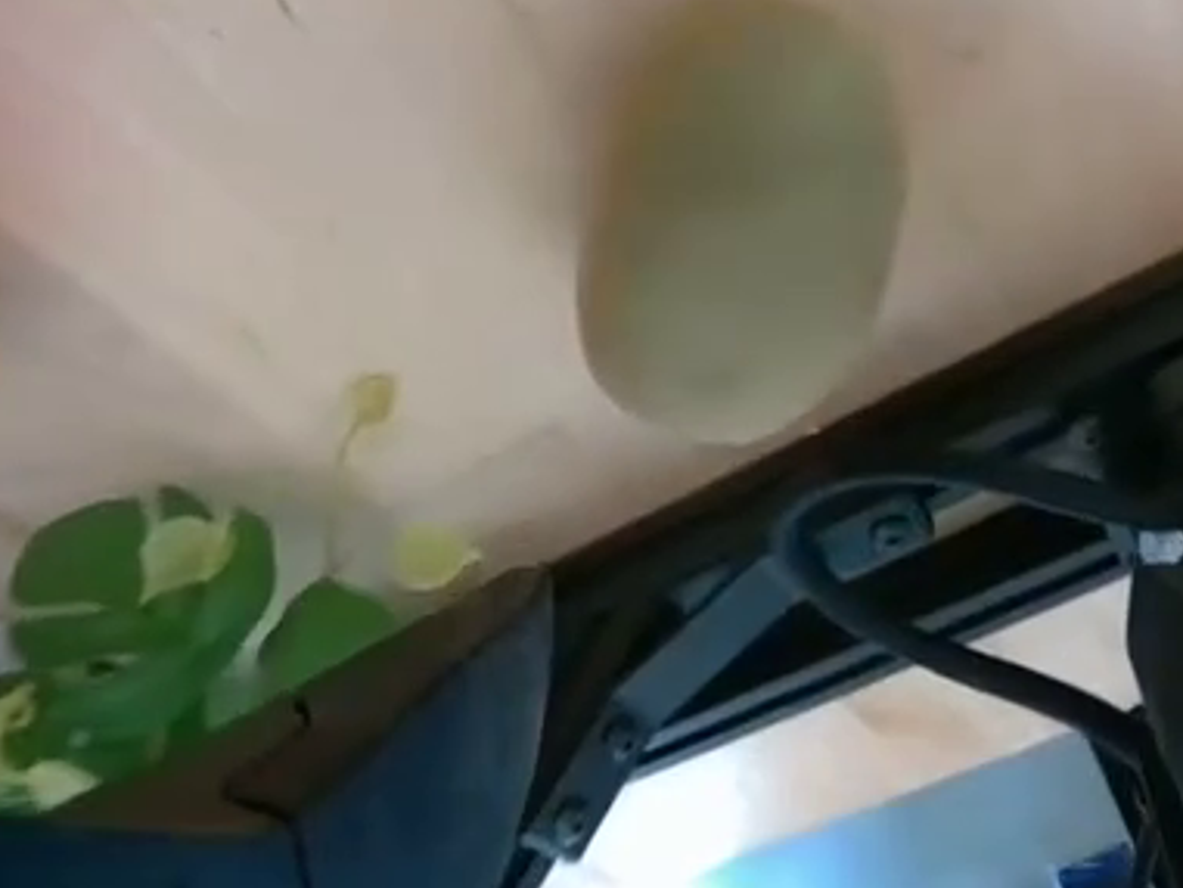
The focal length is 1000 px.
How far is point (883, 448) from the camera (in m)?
0.218
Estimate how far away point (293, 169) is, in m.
0.167
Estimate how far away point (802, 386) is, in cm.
16.2
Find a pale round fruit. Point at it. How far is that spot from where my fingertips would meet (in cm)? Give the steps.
Where the fingertips would meet: pixel (838, 602), depth ≈ 10.9 cm
Pale round fruit: pixel (740, 246), depth ≈ 14.7 cm
Ahead = object depth - fingertip depth = 14.7 - 10.9 = 3.8 cm
Right of the fingertips ≈ -1.1 cm
Down from the fingertips ≈ -4.6 cm
Straight-line distance = √(ahead² + right² + down²) = √(3.8² + (-1.1)² + (-4.6)²) = 6.1 cm
